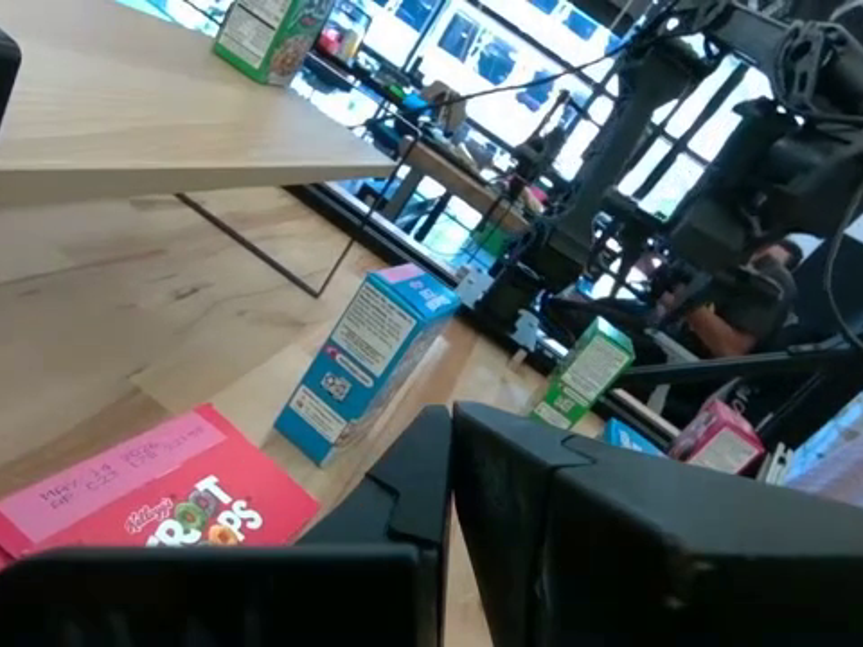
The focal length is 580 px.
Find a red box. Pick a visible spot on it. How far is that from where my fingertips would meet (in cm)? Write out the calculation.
Where the fingertips would meet: pixel (447, 431), depth: about 11.0 cm
Red box: pixel (718, 443), depth: about 55.4 cm
Forward = object depth - fingertip depth = 55.4 - 11.0 = 44.4 cm
Right of the fingertips: about 30.1 cm
Down from the fingertips: about 9.0 cm
Total distance = sqrt(forward^2 + right^2 + down^2) = sqrt(44.4^2 + 30.1^2 + 9.0^2) = 54.4 cm
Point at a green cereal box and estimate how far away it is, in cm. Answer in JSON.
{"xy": [270, 29], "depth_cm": 42.2}
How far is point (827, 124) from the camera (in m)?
0.44
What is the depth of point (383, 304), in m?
0.32
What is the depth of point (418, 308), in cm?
32.1
